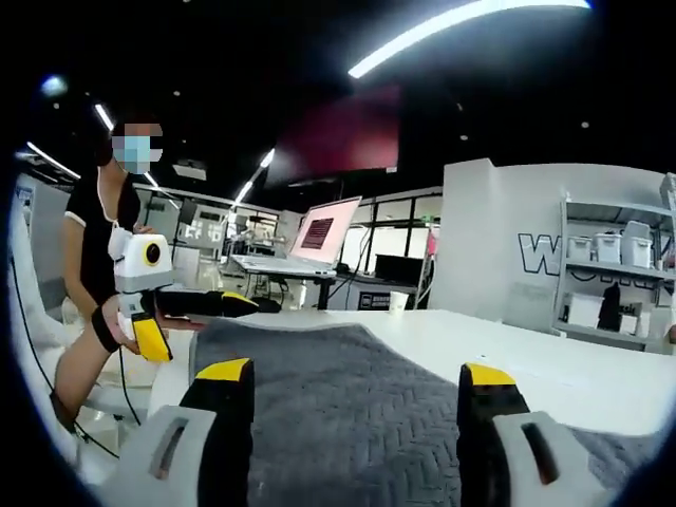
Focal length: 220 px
Between the point at (217, 335) and the point at (439, 266), which is nearer the lens?

point at (217, 335)

The point at (423, 191) is further than the point at (522, 335) by how much? Use meters.

3.2

please estimate depth for the point at (180, 220)
Use meters.

2.5

Tell me the distance between the point at (217, 335) and the point at (520, 260). Use meters.

2.8

How far does the point at (520, 260) lie from the point of view of this shot? Use meters.

2.1

More than 2 meters between the camera and the point at (399, 216)? (Y/N)

Y

Measure the straight-line distance from the point at (423, 191) to the point at (399, 216). Use meters.

0.7

